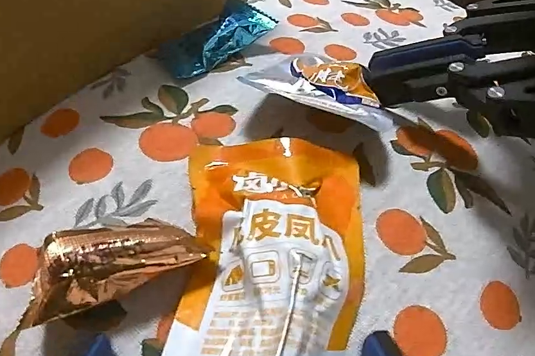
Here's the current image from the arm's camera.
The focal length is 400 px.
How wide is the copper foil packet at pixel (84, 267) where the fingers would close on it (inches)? 0.9 in
